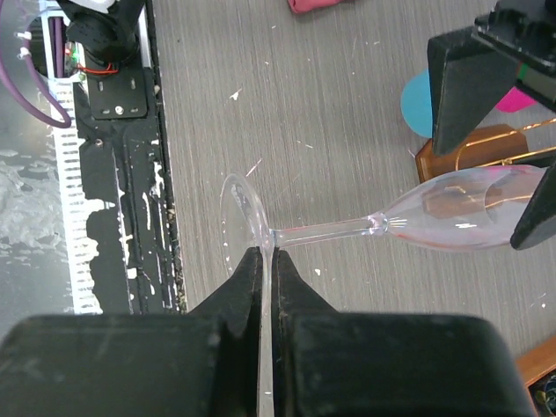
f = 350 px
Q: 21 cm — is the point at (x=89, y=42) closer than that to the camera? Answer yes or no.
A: No.
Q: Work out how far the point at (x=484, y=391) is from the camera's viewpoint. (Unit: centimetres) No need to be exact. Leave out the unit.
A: 3
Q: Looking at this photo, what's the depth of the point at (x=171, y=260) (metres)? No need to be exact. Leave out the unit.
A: 0.46
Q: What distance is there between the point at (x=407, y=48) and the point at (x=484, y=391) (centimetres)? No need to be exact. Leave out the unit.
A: 63
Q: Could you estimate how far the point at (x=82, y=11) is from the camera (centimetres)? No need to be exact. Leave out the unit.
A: 32
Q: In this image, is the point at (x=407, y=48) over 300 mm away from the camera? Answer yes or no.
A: Yes.
